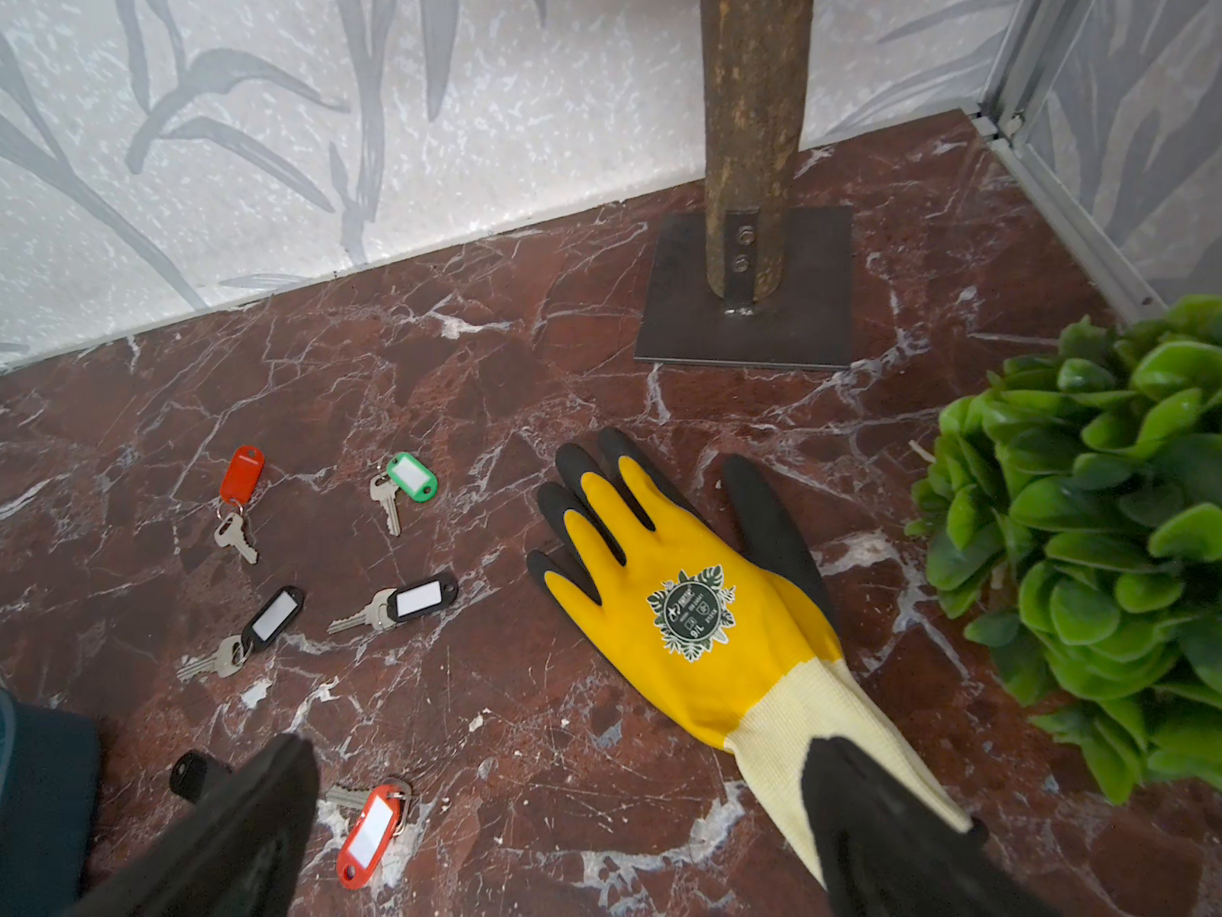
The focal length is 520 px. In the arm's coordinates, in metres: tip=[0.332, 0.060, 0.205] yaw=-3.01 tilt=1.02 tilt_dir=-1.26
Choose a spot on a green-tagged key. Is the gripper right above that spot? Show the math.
Green-tagged key: pixel (408, 472)
Spot straight below the gripper: (665, 778)
Error right in the image ≈ -0.171 m
Error up in the image ≈ 0.184 m
Image right, in the arm's axes = (cos(yaw), sin(yaw)) = (cos(-3.01), sin(-3.01)) = (-0.991, -0.131)
Image up, in the arm's axes = (-sin(yaw), cos(yaw)) = (0.131, -0.991)
Move = error right × image right + error up × image up = -0.171 × (-0.991, -0.131) + 0.184 × (0.131, -0.991) = (0.194, -0.160) m
Target = tip + move = (0.332, 0.060) + (0.194, -0.160) = (0.526, -0.100) m
Distance to move = √(0.194² + (-0.160)²) = 0.251 m
Lined up (within 0.02 m)? 0.251 ≥ 0.02, so no
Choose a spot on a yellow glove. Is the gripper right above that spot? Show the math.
Yellow glove: pixel (724, 641)
Spot straight below the gripper: (665, 778)
Error right in the image ≈ 0.038 m
Error up in the image ≈ 0.056 m
Image right, in the arm's axes = (cos(yaw), sin(yaw)) = (cos(-3.01), sin(-3.01)) = (-0.991, -0.131)
Image up, in the arm's axes = (-sin(yaw), cos(yaw)) = (0.131, -0.991)
Move = error right × image right + error up × image up = 0.038 × (-0.991, -0.131) + 0.056 × (0.131, -0.991) = (-0.030, -0.060) m
Target = tip + move = (0.332, 0.060) + (-0.030, -0.060) = (0.302, 0.000) m
Distance to move = √((-0.030)² + (-0.060)²) = 0.067 m
Lined up (within 0.02 m)? 0.067 ≥ 0.02, so no
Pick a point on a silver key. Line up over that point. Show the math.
Silver key: pixel (231, 529)
Spot straight below the gripper: (665, 778)
Error right in the image ≈ -0.321 m
Error up in the image ≈ 0.156 m
Image right, in the arm's axes = (cos(yaw), sin(yaw)) = (cos(-3.01), sin(-3.01)) = (-0.991, -0.131)
Image up, in the arm's axes = (-sin(yaw), cos(yaw)) = (0.131, -0.991)
Move = error right × image right + error up × image up = -0.321 × (-0.991, -0.131) + 0.156 × (0.131, -0.991) = (0.339, -0.113) m
Target = tip + move = (0.332, 0.060) + (0.339, -0.113) = (0.671, -0.053) m
Distance to move = √(0.339² + (-0.113)²) = 0.357 m
Lined up to begin with (within 0.02 m)? 0.357 ≥ 0.02, so no
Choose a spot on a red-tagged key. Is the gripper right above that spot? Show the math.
Red-tagged key: pixel (240, 479)
Spot straight below the gripper: (665, 778)
Error right in the image ≈ -0.318 m
Error up in the image ≈ 0.192 m
Image right, in the arm's axes = (cos(yaw), sin(yaw)) = (cos(-3.01), sin(-3.01)) = (-0.991, -0.131)
Image up, in the arm's axes = (-sin(yaw), cos(yaw)) = (0.131, -0.991)
Move = error right × image right + error up × image up = -0.318 × (-0.991, -0.131) + 0.192 × (0.131, -0.991) = (0.340, -0.149) m
Target = tip + move = (0.332, 0.060) + (0.340, -0.149) = (0.672, -0.089) m
Distance to move = √(0.340² + (-0.149)²) = 0.371 m
Lined up (within 0.02 m)? 0.371 ≥ 0.02, so no
